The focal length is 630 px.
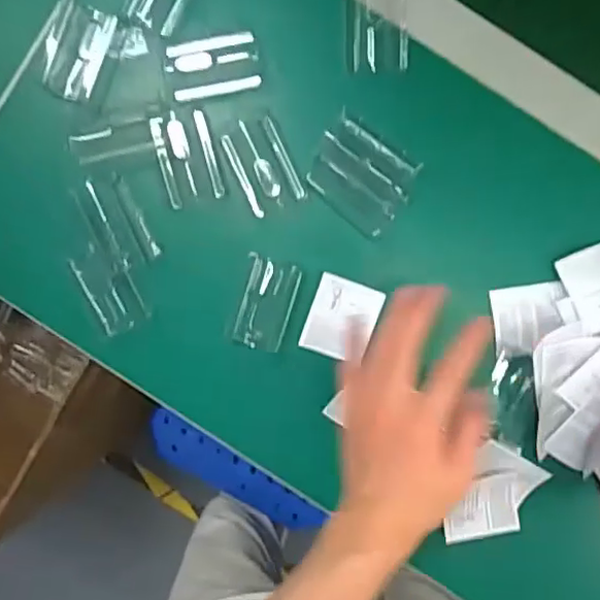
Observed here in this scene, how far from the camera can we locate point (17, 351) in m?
1.199

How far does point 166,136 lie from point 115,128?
3.8 cm

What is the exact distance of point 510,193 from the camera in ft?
1.698

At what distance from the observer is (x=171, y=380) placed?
1.774ft

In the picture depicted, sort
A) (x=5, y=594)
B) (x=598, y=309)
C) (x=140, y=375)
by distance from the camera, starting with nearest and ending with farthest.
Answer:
(x=598, y=309) → (x=140, y=375) → (x=5, y=594)

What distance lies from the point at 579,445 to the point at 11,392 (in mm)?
1030

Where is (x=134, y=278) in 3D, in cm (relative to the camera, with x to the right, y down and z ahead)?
(-13.0, -1.7, 49.6)

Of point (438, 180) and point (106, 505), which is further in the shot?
point (106, 505)

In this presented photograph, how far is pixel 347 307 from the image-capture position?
0.502 metres

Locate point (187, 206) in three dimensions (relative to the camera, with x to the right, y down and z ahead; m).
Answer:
(-0.088, -0.073, 0.496)

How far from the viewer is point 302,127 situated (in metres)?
0.491

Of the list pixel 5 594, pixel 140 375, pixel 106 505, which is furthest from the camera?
pixel 106 505

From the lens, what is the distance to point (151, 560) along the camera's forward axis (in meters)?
1.360

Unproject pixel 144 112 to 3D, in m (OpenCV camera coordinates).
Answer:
(-0.117, -0.142, 0.479)

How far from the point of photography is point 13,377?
1.191m

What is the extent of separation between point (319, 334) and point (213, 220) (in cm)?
12.3

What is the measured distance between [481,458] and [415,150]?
0.813 ft

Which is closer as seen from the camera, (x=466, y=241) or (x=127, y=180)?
(x=127, y=180)

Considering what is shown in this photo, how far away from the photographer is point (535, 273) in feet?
1.753

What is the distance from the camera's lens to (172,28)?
19.06 inches

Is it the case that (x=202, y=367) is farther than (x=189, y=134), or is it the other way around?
(x=202, y=367)

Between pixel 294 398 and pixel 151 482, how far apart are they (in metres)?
0.793

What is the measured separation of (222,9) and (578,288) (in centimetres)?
34.6
